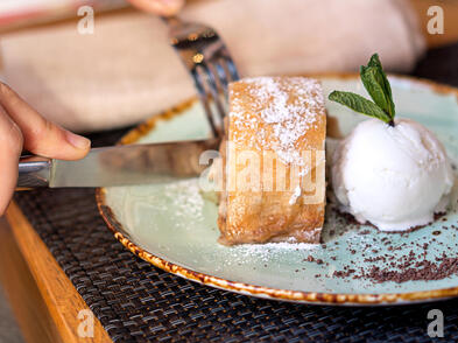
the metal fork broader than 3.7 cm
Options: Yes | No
No
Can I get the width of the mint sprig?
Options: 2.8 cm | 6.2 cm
2.8 cm
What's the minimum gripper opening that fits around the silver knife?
1.9 cm
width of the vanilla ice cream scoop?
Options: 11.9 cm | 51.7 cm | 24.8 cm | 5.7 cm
5.7 cm
